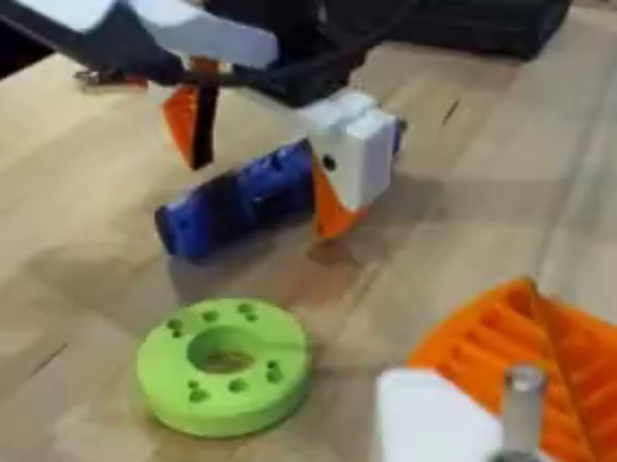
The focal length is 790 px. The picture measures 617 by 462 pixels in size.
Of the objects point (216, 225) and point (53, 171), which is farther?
point (53, 171)

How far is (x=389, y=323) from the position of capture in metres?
0.450

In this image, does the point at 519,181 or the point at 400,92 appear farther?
the point at 400,92

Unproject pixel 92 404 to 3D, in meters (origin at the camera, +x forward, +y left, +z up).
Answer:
(0.406, 0.110, -0.089)

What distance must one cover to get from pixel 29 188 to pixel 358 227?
25.3cm

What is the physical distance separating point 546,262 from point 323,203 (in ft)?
0.478

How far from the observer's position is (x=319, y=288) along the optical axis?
0.482m

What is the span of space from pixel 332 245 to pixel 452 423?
1.311 feet

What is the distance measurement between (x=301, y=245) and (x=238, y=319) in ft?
0.353

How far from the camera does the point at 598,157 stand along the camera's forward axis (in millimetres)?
609

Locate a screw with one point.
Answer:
(515,415)

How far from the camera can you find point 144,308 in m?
0.472

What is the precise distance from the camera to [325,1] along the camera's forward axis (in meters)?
0.866

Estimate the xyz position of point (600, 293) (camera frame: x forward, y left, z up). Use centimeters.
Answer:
(46.5, -17.4, -3.7)

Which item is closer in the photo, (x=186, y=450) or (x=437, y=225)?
(x=186, y=450)

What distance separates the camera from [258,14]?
405mm

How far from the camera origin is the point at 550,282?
47.6 centimetres

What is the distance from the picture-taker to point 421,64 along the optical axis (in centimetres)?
78.8
